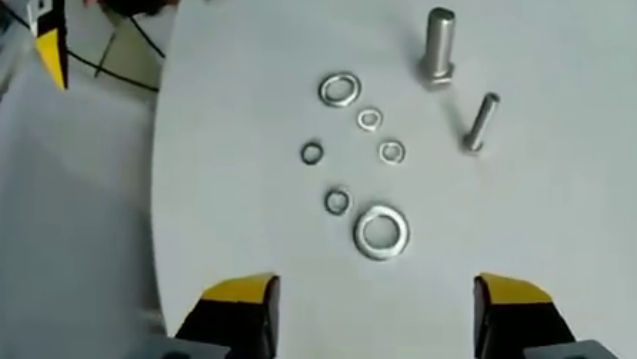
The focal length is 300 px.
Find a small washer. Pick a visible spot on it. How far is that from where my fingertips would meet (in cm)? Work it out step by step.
Where the fingertips would meet: pixel (372, 285), depth ≈ 12.5 cm
Small washer: pixel (346, 76), depth ≈ 25.4 cm
Forward = object depth − fingertip depth = 25.4 − 12.5 = 12.9 cm
Right of the fingertips ≈ -1.8 cm
Down from the fingertips ≈ -12.2 cm
Straight-line distance = √(forward² + right² + down²) = √(12.9² + (-1.8)² + (-12.2)²) = 17.8 cm
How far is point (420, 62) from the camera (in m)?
0.255
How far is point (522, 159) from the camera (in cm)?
20.5
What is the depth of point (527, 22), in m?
0.275
